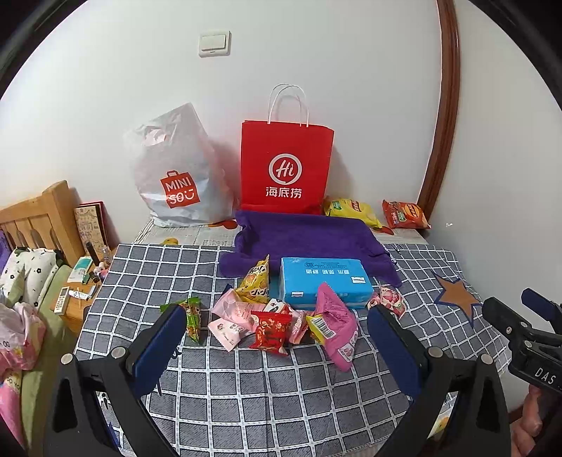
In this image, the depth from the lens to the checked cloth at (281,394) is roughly 0.240 m.
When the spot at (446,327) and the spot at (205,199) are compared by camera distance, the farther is the spot at (205,199).
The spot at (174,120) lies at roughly 0.365 m from the camera.
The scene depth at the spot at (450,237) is 0.607 m.
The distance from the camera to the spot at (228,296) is 0.323 m.
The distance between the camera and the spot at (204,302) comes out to 0.361 m.
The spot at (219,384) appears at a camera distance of 0.241 m.
